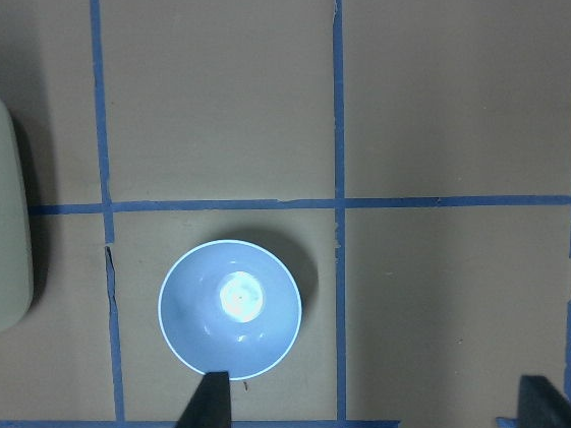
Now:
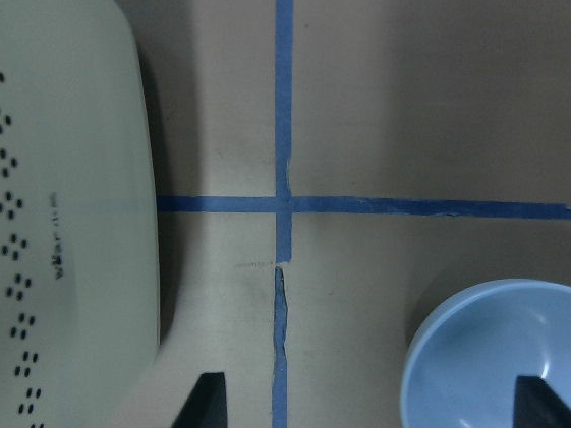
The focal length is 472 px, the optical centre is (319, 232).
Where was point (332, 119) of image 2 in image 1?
[131, 155]
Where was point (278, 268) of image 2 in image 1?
[106, 247]
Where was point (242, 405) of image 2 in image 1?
[91, 337]
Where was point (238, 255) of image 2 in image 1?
[82, 240]
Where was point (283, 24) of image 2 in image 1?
[99, 103]
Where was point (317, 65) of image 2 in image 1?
[120, 125]
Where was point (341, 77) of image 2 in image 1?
[134, 131]
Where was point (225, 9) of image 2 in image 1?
[66, 96]
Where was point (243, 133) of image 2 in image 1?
[80, 166]
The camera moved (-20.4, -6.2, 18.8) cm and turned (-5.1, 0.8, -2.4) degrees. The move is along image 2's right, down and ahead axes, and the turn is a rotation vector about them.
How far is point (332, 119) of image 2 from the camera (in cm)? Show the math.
Match in image 1: (131, 155)
Lens distortion: small
Without the rotation = (131, 155) rotated by (5.1, -0.8, 2.4) degrees = (124, 102)
Parallax in x = 124 - 332 = -208 px
Pixels from centre = 124 - 319 = -195 px
Depth = (focal length * move right - pixels from centre * move ahead) / parallax = (472 * (-20.4) - (-195) * 18.8) / (-208) = (-9628.8 - (-3666)) / (-208) = -5962.8 / (-208) = 28.7 cm
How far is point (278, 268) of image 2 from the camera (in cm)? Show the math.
Match in image 1: (106, 247)
Lens distortion: small
Without the rotation = (106, 247) rotated by (5.1, -0.8, 2.4) degrees = (98, 196)
Parallax in x = 98 - 278 = -180 px
Pixels from centre = 98 - 319 = -221 px
Depth = (focal length * move right - pixels from centre * move ahead) / parallax = (472 * (-20.4) - (-221) * 18.8) / (-180) = (-9628.8 - (-4154.8)) / (-180) = -5474 / (-180) = 30.4 cm
